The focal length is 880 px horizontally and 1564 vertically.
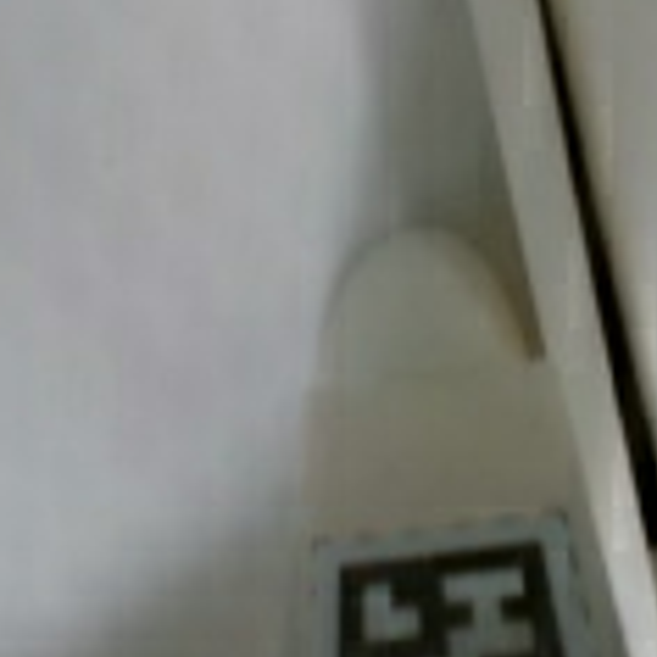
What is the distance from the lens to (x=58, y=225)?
0.480 feet

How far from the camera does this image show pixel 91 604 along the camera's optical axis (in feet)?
0.530

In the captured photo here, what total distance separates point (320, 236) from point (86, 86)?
0.125 ft

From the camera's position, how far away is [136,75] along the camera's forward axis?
14.0cm

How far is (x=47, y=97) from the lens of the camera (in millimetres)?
142

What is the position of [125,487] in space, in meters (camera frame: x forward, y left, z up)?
(0.156, 0.035, -0.016)

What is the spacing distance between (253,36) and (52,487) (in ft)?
0.190

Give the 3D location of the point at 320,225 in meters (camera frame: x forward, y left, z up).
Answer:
(0.144, 0.001, 0.009)

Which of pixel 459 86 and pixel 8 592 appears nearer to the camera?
pixel 459 86

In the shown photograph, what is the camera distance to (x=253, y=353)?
150 mm

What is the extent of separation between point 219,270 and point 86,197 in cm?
2.2

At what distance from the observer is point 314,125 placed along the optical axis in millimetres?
141

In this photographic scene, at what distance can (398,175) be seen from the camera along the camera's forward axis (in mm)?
141

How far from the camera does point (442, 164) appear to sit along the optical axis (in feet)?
0.458

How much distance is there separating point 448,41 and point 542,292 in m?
0.027

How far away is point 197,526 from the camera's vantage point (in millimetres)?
157

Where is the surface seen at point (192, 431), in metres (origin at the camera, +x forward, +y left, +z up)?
(0.153, 0.023, -0.010)

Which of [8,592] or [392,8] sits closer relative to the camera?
[392,8]

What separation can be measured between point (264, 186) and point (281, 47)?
1.3 cm
